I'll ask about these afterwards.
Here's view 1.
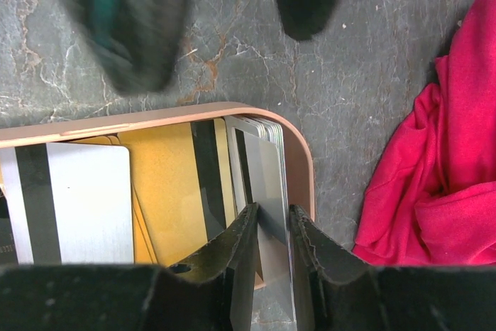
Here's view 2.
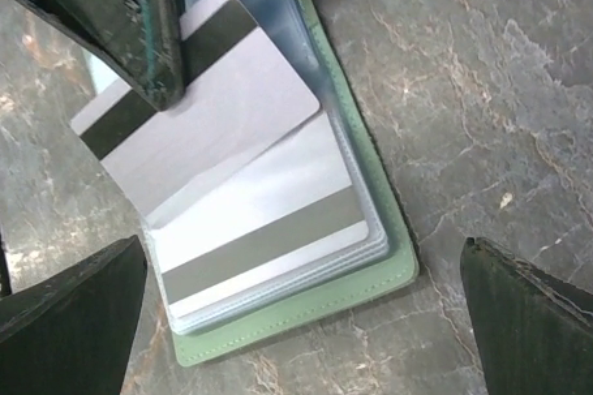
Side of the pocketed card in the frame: left.
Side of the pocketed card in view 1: left.
